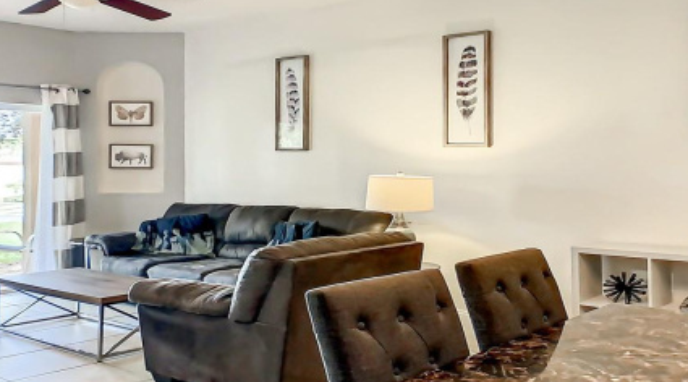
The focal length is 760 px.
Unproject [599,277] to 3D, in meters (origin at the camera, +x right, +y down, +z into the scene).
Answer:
(1.55, 0.52, 4.66)

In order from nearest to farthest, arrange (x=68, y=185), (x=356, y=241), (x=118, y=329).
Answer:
(x=356, y=241) → (x=118, y=329) → (x=68, y=185)

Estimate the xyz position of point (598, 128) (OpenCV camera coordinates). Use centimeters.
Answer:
(157, -39, 474)

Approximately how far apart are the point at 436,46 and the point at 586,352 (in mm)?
4040

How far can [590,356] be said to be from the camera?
167 centimetres

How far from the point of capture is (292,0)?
600 cm

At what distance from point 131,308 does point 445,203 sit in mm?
2795

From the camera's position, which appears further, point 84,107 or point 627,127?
point 84,107

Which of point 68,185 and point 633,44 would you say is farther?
point 68,185

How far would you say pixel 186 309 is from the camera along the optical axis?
150 inches

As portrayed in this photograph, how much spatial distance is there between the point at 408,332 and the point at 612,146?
11.2 feet

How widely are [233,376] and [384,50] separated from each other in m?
3.00

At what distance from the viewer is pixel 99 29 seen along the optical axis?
7.27 meters

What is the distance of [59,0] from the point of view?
14.8 feet

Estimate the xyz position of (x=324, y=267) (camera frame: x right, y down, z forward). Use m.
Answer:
(-0.10, 0.37, 3.63)

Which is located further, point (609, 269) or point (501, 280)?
point (609, 269)

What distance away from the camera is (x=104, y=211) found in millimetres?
7451

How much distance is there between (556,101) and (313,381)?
244 centimetres

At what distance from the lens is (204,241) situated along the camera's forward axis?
6.40m

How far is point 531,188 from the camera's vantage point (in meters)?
5.03

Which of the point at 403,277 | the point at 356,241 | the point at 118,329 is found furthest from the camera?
the point at 118,329

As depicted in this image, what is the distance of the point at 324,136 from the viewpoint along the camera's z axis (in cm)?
623

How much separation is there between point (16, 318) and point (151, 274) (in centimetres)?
115
